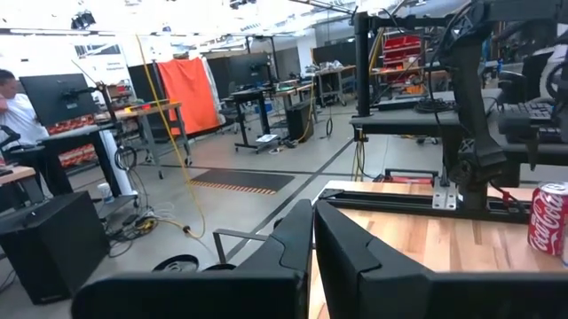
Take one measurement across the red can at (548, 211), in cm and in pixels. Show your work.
Physical size ≈ 12.8 cm
Edges: (543, 251), (553, 181)
Size in pixels = √((553 - 543)² + (251 - 181)²) = 71 px
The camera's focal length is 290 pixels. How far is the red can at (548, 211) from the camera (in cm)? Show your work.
Distance from the camera = focal length × physical size / size in pixels = 290 × 12.8 / 71 = 52.3 cm
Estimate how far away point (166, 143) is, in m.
4.922
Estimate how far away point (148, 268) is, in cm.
214.0
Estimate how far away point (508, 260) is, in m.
0.511
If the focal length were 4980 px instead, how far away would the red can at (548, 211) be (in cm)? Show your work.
Distance from the camera = focal length × physical size / size in pixels = 4980 × 12.8 / 71 = 897.8 cm
